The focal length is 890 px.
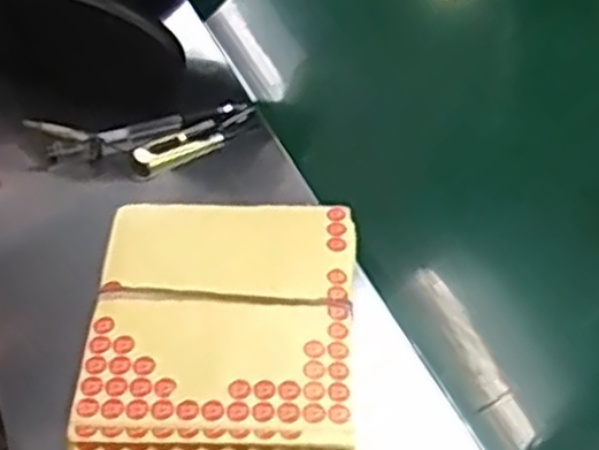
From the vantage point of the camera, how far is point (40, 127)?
2.185 feet

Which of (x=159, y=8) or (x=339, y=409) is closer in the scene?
(x=339, y=409)

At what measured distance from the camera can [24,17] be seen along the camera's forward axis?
67.6cm

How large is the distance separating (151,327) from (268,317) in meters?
0.070

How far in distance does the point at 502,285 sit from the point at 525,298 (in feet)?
0.148

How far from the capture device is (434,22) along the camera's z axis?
1.764 metres

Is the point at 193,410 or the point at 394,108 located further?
the point at 394,108

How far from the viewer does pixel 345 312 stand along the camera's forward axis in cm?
54.5

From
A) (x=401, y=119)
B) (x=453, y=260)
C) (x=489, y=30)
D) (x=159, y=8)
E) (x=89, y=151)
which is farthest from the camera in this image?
(x=401, y=119)

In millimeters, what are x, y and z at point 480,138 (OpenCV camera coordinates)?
(378, -181, 1883)

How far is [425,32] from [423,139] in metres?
0.231

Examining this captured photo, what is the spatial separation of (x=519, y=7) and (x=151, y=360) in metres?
1.287

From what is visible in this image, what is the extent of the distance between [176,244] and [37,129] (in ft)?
0.527

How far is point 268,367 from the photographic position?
1.670ft

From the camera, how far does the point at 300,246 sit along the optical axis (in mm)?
592

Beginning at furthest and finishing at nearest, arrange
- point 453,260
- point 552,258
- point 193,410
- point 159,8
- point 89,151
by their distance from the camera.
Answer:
point 453,260
point 552,258
point 159,8
point 89,151
point 193,410

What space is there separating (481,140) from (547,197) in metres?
0.673

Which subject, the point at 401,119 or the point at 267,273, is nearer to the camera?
the point at 267,273

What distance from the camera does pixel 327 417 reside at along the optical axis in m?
0.494

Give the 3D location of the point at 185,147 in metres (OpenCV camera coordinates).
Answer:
(-0.086, -0.058, 0.677)

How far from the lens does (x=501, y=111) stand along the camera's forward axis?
1865 mm

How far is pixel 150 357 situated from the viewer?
20.39 inches

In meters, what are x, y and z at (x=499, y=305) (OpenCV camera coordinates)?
(0.285, 0.115, 1.280)
